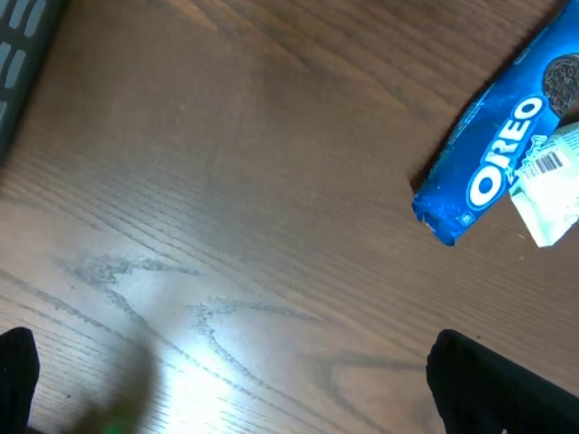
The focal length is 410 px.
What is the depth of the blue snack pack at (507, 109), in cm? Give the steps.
Physical size ≈ 5.3 cm
Edges: (486, 91), (544, 140)
Apparent size = √((544 − 486)² + (140 − 91)²) = 76 px
Distance = focal length × physical size / apparent size = 410 × 5.3 / 76 = 28.6 cm
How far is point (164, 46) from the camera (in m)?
0.319
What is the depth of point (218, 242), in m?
0.339
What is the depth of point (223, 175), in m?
0.332
